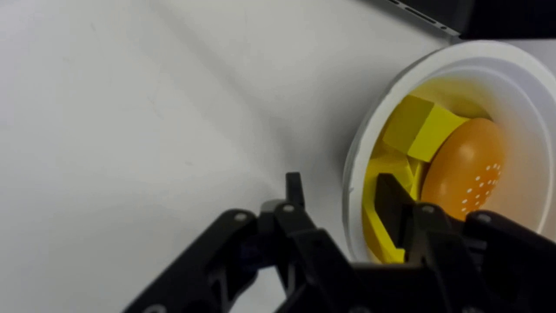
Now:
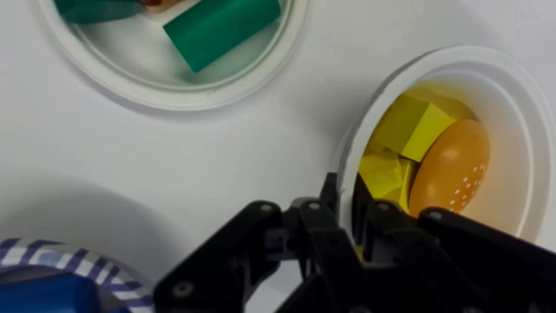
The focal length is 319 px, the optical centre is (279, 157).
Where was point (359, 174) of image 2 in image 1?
moved
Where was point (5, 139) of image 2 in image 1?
out of view
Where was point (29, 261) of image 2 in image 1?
out of view
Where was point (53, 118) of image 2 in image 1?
out of view
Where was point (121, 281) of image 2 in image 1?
out of view
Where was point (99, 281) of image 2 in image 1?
out of view
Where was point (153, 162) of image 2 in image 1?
out of view
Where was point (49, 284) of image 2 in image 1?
out of view
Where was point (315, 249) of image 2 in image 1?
on the gripper
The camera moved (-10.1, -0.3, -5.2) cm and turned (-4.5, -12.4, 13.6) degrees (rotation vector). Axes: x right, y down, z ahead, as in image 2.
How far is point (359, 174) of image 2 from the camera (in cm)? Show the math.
In image 1: it moved, so can't triangulate
Estimated depth ≈ 15.9 cm
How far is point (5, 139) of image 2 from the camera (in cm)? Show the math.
In image 1: out of view, so can't triangulate
Estimated depth ≈ 18.5 cm
